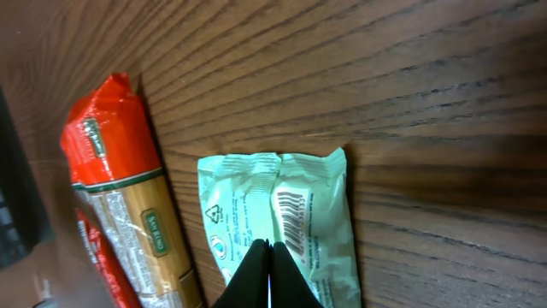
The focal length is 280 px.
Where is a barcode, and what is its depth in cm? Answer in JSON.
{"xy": [291, 200], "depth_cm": 10.7}
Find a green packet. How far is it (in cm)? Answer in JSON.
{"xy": [272, 195], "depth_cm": 11.4}
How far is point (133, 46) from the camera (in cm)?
17.7
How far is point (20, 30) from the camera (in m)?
0.306
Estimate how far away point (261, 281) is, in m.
0.068
